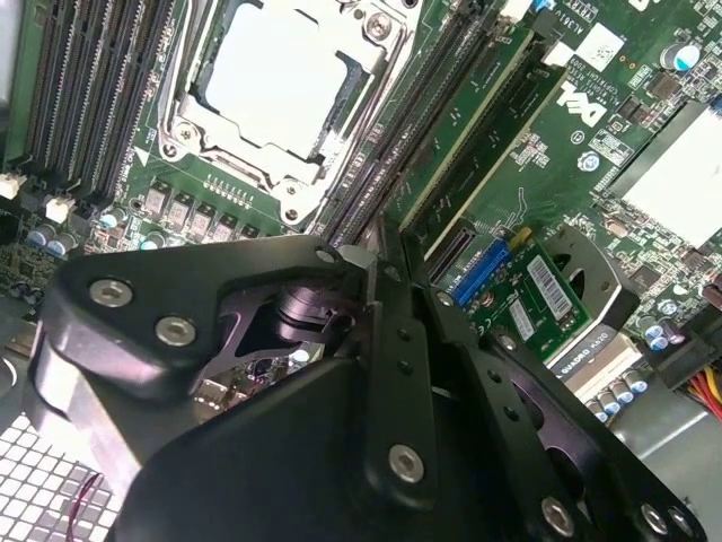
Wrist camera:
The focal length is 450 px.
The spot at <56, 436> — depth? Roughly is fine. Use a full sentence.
The distance between the lens and the spot at <56, 436> is 3 in.
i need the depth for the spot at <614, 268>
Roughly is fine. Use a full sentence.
The estimated depth of the spot at <614, 268> from the camera is 6 in.
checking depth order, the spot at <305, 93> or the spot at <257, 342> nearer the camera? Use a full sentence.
Weighing the spot at <305, 93> against the spot at <257, 342> for camera distance, the nearer is the spot at <257, 342>.
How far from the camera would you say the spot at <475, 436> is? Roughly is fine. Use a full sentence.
The camera is separated from the spot at <475, 436> by 3 in.
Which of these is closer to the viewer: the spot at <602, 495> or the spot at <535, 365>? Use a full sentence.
The spot at <602, 495> and the spot at <535, 365> differ in depth, and the closer of them is the spot at <602, 495>.
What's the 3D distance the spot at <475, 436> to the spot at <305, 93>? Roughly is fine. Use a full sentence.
The distance from the spot at <475, 436> to the spot at <305, 93> is 5 in.
